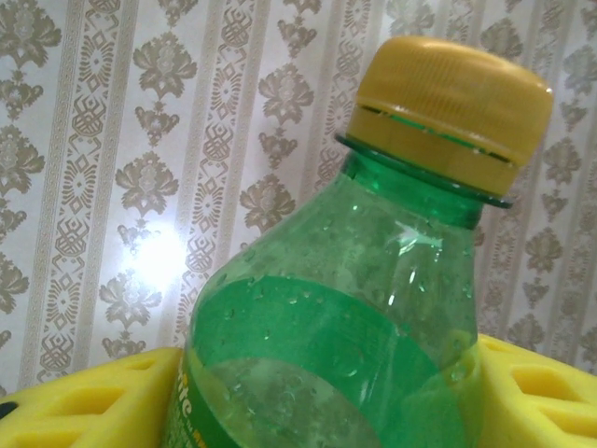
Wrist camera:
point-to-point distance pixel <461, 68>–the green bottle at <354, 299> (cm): 3.7
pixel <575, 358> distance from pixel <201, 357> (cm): 71.3
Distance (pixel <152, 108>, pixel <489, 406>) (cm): 43.4
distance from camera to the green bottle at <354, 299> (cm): 5.6
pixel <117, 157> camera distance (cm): 40.7
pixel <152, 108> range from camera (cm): 41.0
